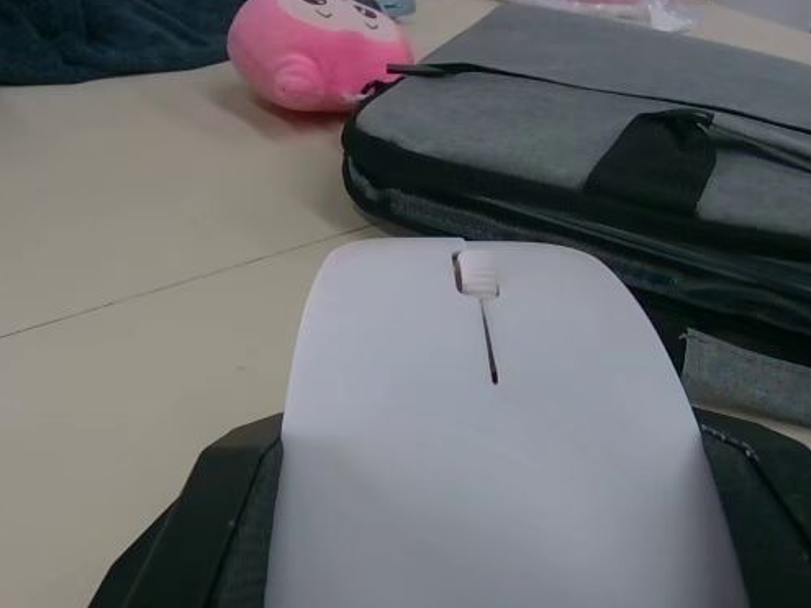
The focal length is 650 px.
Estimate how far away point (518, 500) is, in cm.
7.8
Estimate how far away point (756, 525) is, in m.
0.071
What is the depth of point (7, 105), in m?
0.324
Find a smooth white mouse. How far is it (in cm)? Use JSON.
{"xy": [505, 585], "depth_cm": 7.2}
